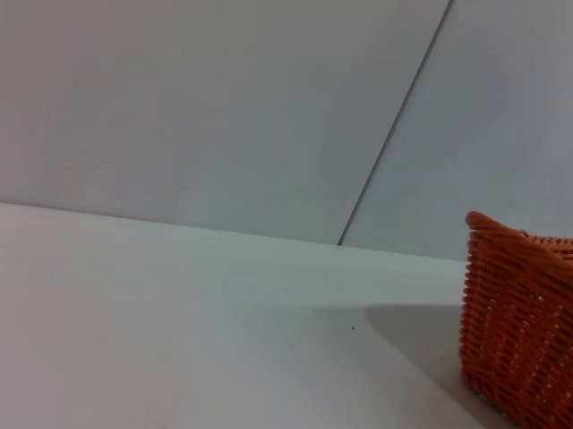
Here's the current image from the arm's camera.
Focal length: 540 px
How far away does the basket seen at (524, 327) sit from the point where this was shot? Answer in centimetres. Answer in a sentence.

Along the camera's viewing axis, the basket seen at (524, 327) is 30.7 centimetres out.

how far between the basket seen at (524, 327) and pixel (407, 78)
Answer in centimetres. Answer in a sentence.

The Euclidean distance from the basket seen at (524, 327) to pixel (407, 78) measures 24.8 centimetres.

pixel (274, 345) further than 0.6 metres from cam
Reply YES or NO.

NO

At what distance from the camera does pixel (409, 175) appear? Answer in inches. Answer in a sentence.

Seen from the camera, pixel (409, 175) lies at a depth of 20.9 inches.

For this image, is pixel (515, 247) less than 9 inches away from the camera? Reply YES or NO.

NO

